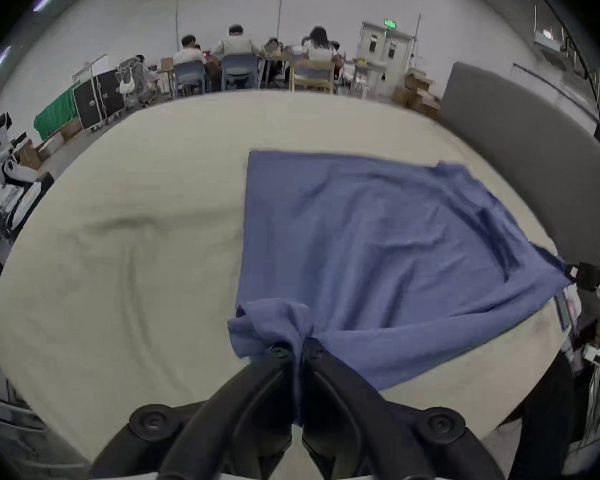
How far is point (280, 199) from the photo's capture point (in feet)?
1.015

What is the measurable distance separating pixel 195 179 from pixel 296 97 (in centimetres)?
82.6

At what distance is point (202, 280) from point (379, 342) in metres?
0.194

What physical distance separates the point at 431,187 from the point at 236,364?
1.506 ft

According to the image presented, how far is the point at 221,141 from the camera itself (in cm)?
45.8

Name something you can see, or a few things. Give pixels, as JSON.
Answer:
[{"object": "shirt", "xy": [290, 330]}]

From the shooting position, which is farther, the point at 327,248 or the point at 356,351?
the point at 327,248

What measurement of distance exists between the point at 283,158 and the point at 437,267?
1.116 feet

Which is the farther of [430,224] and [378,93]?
[378,93]

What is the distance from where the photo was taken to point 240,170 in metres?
0.366

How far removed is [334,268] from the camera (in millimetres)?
233

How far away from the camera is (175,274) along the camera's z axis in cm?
21.5

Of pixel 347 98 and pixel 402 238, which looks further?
pixel 347 98

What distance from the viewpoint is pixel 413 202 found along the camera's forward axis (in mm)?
335

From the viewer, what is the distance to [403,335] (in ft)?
0.475

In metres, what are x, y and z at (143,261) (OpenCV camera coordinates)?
(-0.209, 0.026, 0.220)

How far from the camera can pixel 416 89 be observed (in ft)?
12.578

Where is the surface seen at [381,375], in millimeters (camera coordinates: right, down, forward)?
(66, 107, 130)
